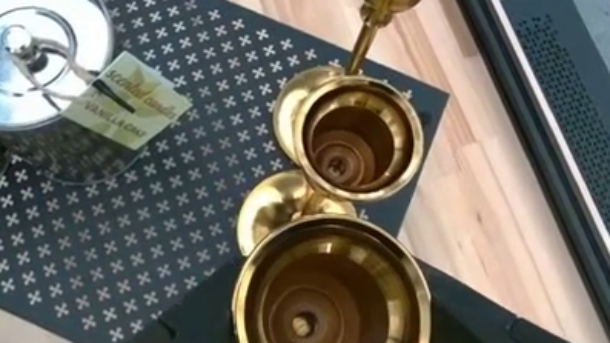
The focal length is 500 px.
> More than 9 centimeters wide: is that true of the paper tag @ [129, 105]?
no
